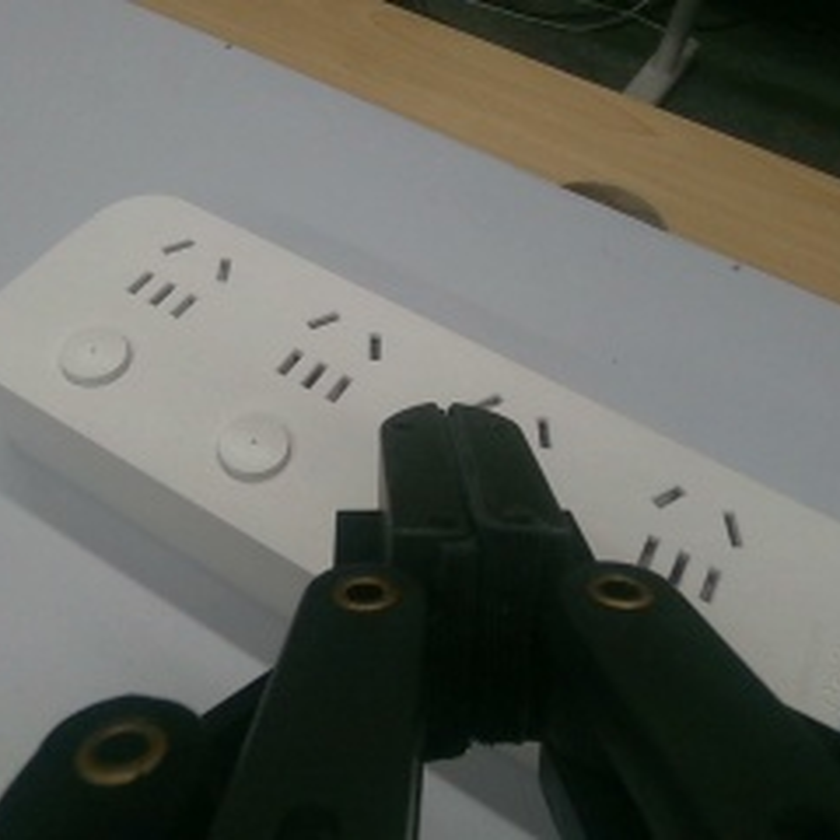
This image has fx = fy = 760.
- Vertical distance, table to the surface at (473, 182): 0.0cm.
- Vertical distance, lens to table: 16.4cm.
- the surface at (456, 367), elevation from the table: 3.2cm.
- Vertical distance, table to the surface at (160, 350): 3.2cm.
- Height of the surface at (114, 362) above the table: 3.4cm.
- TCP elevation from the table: 6.8cm.
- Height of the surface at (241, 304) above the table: 3.2cm.
